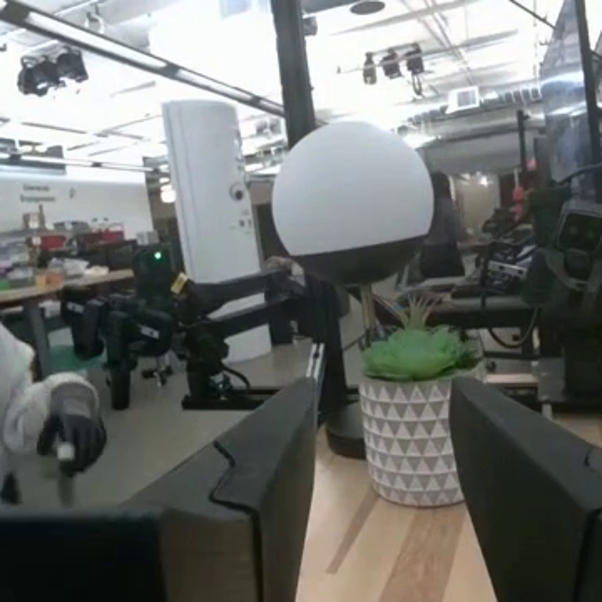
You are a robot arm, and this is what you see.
<question>For the fingertips to meet the white triangle-patterned plant pot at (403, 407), what sideways, vertical and forward/back shift is required? I need it in millimeters.</question>
<answer>55 mm right, 218 mm down, 353 mm forward</answer>
